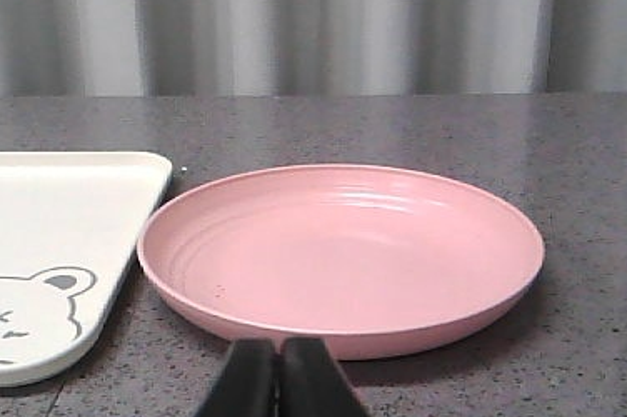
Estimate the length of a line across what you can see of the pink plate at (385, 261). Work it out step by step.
Real size ≈ 18.4 cm
Endpoints: (140, 261), (541, 261)
Size in the image = 541 - 140 = 401 px
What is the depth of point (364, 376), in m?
0.340
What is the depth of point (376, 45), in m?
0.762
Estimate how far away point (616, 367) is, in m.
0.345
